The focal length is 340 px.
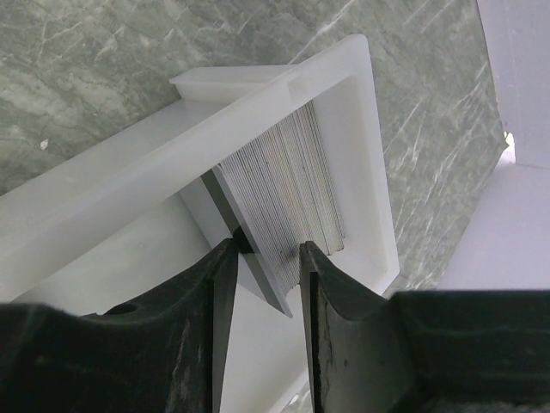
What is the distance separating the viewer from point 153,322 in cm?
6.0

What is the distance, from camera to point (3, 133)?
11.9 cm

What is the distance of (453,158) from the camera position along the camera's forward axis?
1.210 feet

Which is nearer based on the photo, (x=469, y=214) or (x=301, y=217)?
(x=301, y=217)

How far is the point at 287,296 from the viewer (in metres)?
0.163

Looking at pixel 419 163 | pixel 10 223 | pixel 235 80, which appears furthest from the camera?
pixel 419 163

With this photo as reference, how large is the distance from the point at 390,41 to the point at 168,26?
0.167 metres

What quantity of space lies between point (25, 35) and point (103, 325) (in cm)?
12.2

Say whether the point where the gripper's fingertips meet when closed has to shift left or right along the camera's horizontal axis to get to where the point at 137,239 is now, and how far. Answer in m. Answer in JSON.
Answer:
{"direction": "left", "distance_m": 0.065}

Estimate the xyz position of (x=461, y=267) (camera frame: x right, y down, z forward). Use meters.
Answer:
(0.263, 0.092, 0.489)

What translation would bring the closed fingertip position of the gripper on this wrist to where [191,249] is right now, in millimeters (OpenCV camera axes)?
(-45, 8, 31)

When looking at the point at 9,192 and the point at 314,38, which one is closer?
the point at 9,192

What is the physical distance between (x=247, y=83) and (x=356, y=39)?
4.3 cm

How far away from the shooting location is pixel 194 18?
5.91 inches

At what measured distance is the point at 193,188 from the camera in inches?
5.99

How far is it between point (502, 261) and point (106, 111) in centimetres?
51.6

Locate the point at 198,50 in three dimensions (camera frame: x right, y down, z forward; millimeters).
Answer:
(-38, -71, 155)

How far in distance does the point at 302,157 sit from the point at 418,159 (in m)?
0.212

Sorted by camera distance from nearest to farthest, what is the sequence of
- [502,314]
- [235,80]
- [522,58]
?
[502,314], [235,80], [522,58]

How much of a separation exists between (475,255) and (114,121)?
50.8cm

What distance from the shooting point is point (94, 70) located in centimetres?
13.1

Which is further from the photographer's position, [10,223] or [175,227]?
[175,227]

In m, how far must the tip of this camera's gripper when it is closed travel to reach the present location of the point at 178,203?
0.054

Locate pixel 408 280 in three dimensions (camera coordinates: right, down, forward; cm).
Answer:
(14.4, 8.7, 38.2)

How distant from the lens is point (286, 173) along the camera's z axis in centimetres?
14.0

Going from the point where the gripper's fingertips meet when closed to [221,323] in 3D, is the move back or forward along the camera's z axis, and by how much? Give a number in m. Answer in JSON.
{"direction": "back", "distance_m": 0.032}

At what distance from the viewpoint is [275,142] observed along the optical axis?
0.132m
